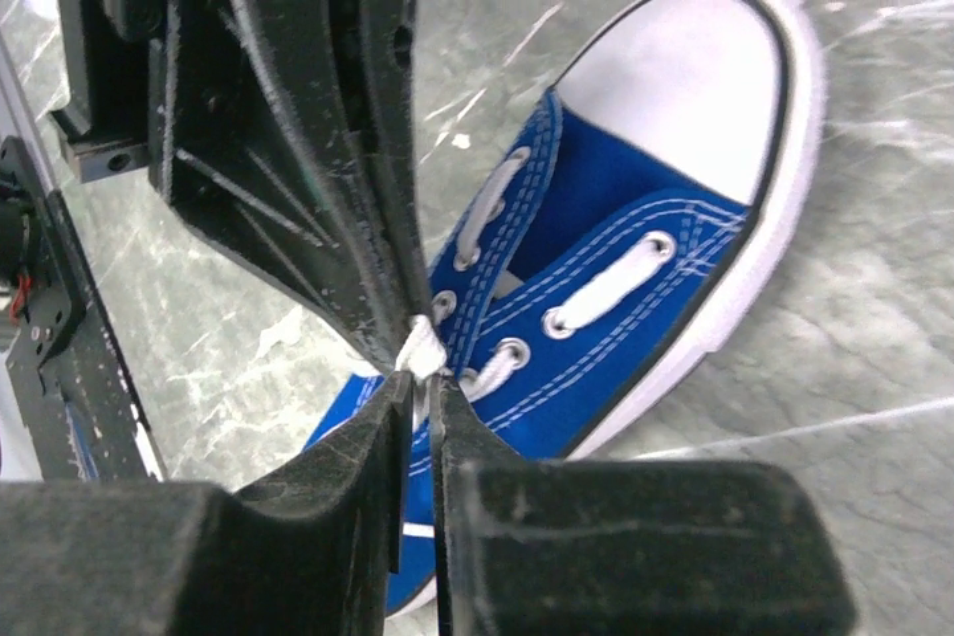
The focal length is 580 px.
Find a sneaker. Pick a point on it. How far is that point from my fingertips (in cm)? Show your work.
Where the fingertips would meet: pixel (421, 387), depth ≈ 14.9 cm
Sneaker: pixel (614, 265), depth ≈ 15.6 cm
Ahead = object depth - fingertip depth = 15.6 - 14.9 = 0.7 cm
Right of the fingertips ≈ 5.2 cm
Down from the fingertips ≈ -3.2 cm
Total distance = √(ahead² + right² + down²) = √(0.7² + 5.2² + (-3.2)²) = 6.1 cm
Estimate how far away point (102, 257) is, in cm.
39.2
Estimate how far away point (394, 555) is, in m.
0.11
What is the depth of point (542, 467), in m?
0.04
